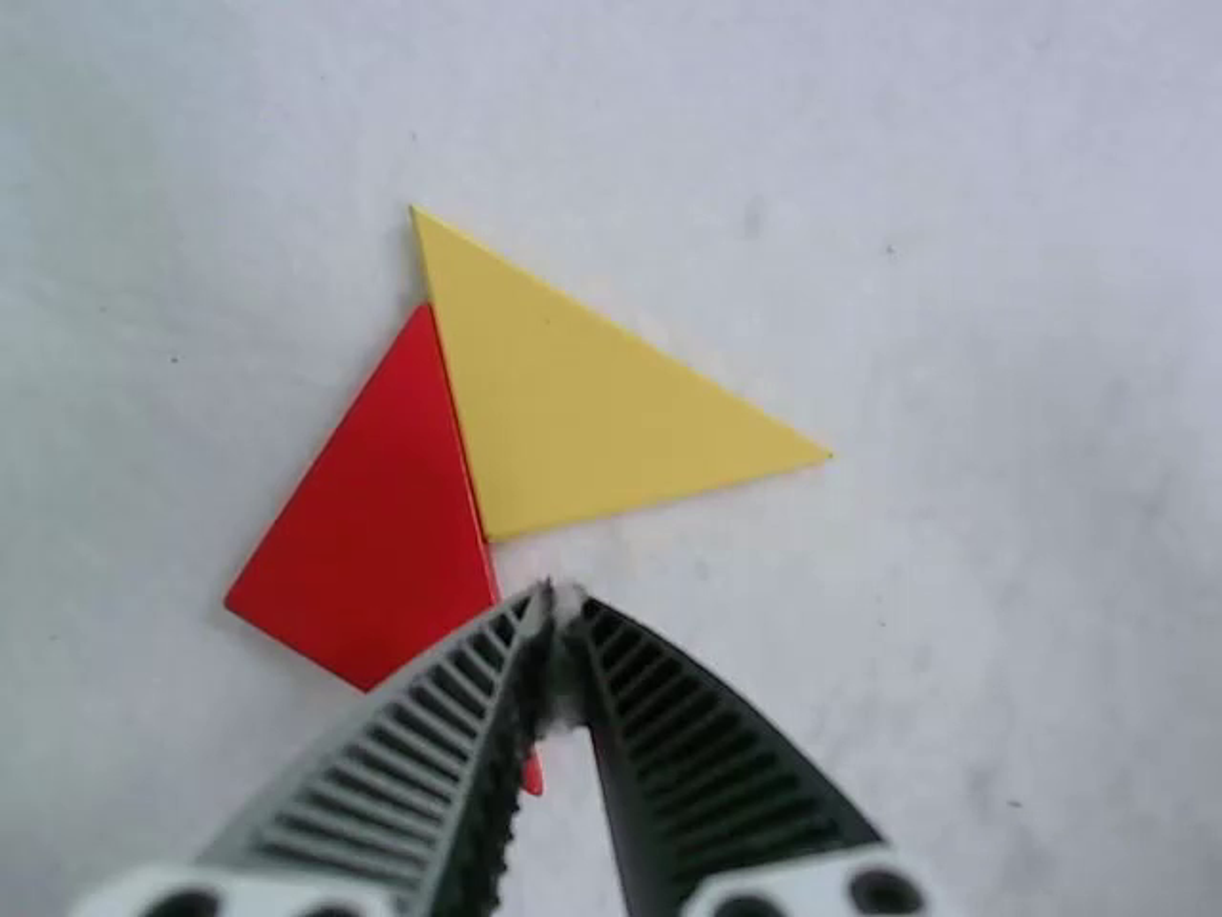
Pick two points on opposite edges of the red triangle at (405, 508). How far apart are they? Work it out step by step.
True span ≈ 3.7 cm
Edges: (321, 452), (489, 564)
Apparent span = √((489 - 321)² + (564 - 452)²) = 202 px
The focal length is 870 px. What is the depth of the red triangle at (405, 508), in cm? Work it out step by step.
Distance = focal length × true span / apparent span = 870 × 3.7 / 202 = 15.9 cm
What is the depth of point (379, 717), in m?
0.095
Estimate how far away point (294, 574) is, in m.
0.159
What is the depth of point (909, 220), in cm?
16.2
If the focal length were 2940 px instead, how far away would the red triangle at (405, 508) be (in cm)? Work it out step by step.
Distance = focal length × true span / apparent span = 2940 × 3.7 / 202 = 53.9 cm
